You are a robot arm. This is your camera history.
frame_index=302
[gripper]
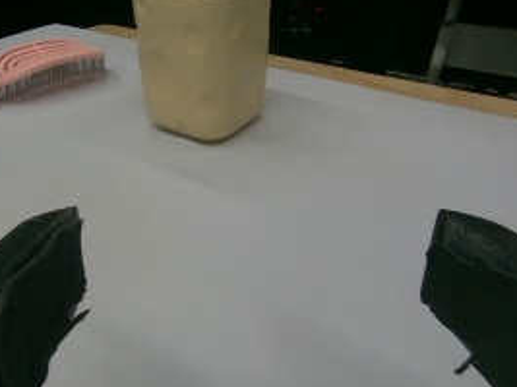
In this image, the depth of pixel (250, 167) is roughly 30.9 cm.
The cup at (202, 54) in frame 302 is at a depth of 28.7 cm.
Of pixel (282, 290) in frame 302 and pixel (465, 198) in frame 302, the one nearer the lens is pixel (282, 290) in frame 302.
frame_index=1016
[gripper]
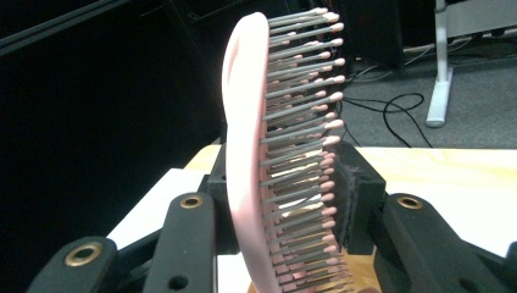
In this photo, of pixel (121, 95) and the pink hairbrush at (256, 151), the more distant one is pixel (121, 95).
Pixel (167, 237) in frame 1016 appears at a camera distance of 6.0 cm.
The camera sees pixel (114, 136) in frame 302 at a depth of 34.1 cm.
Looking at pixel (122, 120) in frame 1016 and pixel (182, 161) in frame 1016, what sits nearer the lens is pixel (122, 120) in frame 1016.
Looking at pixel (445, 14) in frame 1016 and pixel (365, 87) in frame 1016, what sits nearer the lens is pixel (445, 14) in frame 1016.
